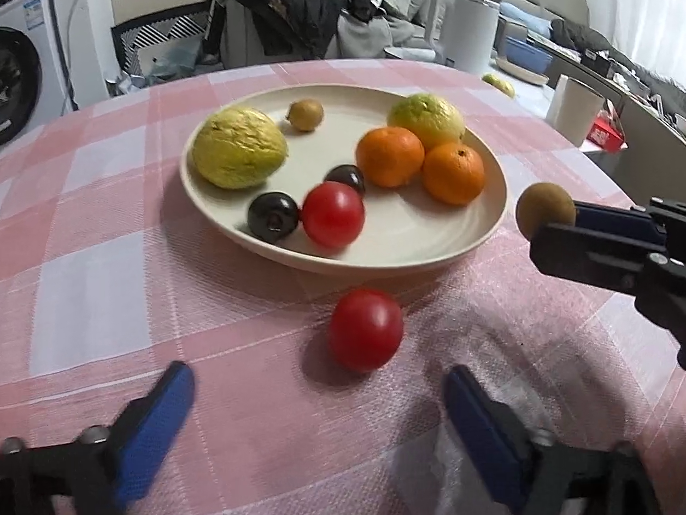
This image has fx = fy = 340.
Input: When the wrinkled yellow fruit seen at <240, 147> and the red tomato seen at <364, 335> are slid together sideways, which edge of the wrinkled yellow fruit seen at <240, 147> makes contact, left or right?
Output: right
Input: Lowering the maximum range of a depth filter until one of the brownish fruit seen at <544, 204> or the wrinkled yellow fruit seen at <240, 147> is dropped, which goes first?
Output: the wrinkled yellow fruit
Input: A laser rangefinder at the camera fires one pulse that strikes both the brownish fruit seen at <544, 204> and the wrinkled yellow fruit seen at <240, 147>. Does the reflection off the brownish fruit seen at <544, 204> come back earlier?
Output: yes
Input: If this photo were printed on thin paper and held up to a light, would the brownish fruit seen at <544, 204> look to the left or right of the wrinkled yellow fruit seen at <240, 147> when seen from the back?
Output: left
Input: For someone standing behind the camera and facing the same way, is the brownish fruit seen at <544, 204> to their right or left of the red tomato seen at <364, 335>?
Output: right
